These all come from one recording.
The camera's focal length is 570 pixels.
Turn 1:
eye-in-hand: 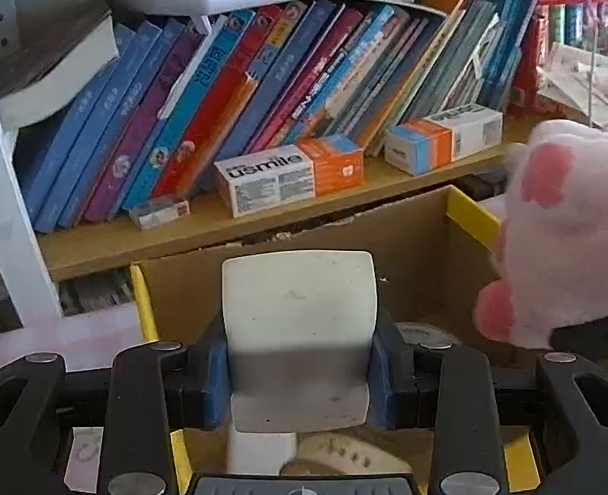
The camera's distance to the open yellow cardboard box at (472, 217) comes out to 38.7 cm.
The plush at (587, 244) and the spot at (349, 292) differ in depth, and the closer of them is the spot at (349, 292).
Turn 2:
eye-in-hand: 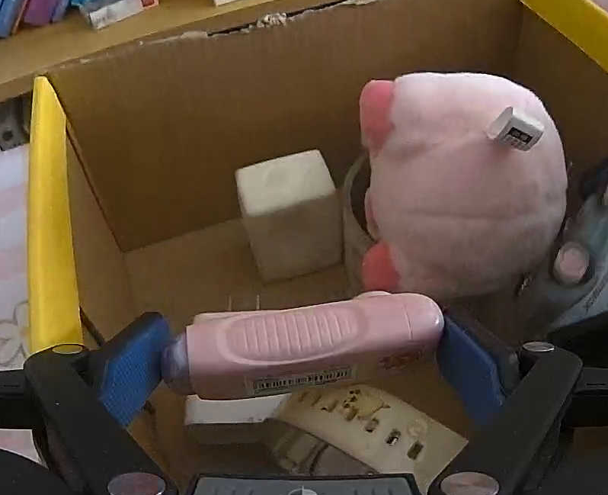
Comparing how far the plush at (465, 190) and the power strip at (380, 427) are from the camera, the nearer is the power strip.
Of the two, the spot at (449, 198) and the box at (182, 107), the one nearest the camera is the spot at (449, 198).
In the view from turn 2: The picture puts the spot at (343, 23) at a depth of 23.1 cm.
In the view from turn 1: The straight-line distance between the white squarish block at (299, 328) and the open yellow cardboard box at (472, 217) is 28.9 cm.
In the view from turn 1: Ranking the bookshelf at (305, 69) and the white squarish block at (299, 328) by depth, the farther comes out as the bookshelf.
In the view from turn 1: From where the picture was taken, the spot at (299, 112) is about 58.5 cm away.
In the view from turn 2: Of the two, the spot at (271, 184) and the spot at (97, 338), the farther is the spot at (271, 184).
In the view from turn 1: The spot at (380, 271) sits 41.8 cm from the camera.
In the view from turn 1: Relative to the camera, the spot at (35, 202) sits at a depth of 52.0 cm.
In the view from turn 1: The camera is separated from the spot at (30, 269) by 46.0 cm.
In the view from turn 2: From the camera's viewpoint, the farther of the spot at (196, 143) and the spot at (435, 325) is the spot at (196, 143).
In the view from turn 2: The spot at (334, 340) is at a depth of 13.3 cm.
